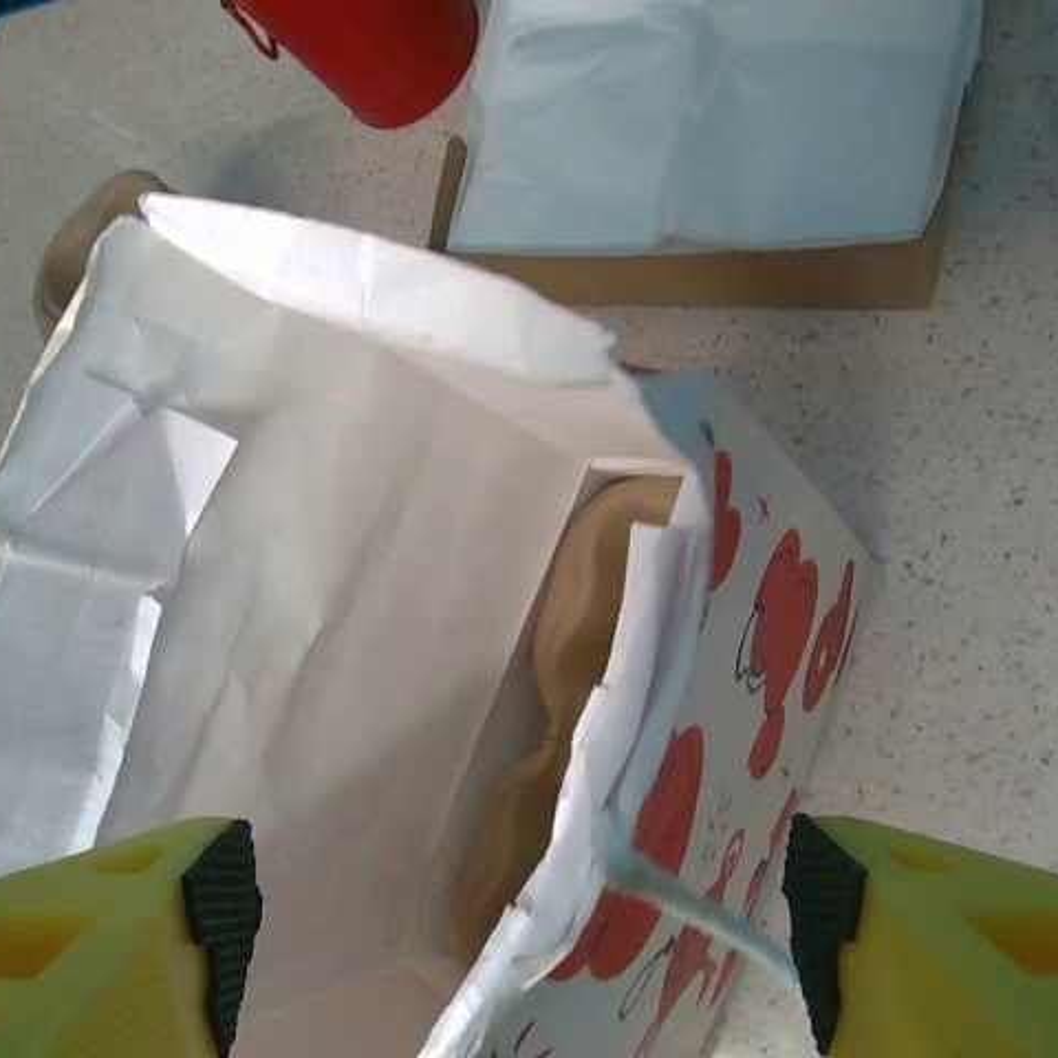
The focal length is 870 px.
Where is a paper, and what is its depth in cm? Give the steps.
Pixel: (638, 126)
Edges: (470, 126), (953, 126)
Size in the image = 953 - 470 = 483 px
True size ≈ 20.7 cm
Distance = focal length * true size / size in the image = 870 * 20.7 / 483 = 37.3 cm
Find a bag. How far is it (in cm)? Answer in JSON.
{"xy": [305, 452], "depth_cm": 22.7}
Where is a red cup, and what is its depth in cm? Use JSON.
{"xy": [393, 56], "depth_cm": 44.0}
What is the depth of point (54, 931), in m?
0.07
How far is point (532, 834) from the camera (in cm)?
34.4
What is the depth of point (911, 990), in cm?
6.6
